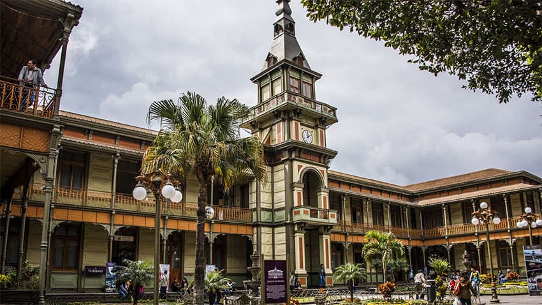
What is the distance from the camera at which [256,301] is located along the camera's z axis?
1596cm

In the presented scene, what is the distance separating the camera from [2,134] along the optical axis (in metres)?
12.2

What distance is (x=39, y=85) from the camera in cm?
1305

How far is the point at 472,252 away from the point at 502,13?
34.0 metres

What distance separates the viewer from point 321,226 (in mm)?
29844

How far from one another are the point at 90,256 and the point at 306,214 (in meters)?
12.4

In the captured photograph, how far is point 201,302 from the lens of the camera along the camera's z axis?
14617mm

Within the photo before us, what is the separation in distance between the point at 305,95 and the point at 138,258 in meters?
15.4

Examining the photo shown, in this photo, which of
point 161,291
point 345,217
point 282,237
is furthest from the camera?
point 345,217

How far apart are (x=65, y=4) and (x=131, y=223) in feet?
42.9

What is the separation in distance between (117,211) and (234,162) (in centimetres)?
933

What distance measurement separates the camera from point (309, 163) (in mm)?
30531

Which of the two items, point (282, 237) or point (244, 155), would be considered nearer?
point (244, 155)

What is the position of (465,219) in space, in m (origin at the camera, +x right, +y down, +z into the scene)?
(16.84, 5.82, 40.41)

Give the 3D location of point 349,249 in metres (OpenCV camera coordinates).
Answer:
(6.29, 7.72, 37.34)

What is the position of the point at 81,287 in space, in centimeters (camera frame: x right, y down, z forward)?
(-919, 655, 2270)

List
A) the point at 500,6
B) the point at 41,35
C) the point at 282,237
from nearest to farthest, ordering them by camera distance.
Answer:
the point at 500,6, the point at 41,35, the point at 282,237

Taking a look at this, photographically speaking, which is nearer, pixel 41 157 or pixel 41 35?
pixel 41 157

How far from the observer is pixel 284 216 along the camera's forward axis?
29031 millimetres

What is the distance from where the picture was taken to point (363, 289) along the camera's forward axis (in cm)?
3256

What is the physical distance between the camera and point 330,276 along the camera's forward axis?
29375mm

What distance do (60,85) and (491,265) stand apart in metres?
20.3

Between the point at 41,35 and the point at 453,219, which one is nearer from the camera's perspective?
the point at 41,35
